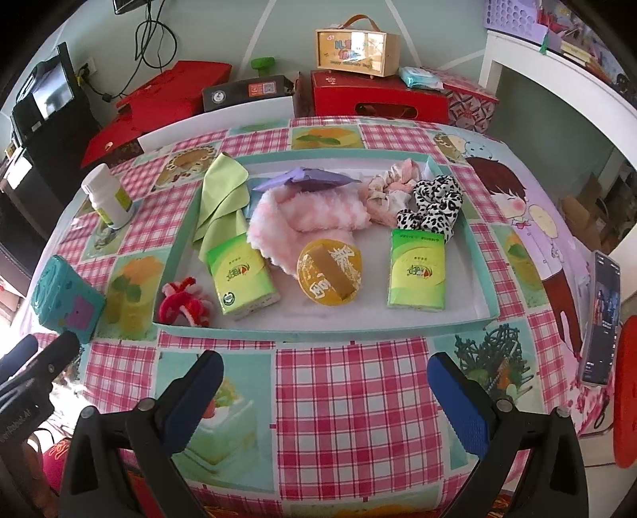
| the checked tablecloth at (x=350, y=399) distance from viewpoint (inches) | 6.5 |
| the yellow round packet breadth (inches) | 1.9 |
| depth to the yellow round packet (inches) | 7.0 |
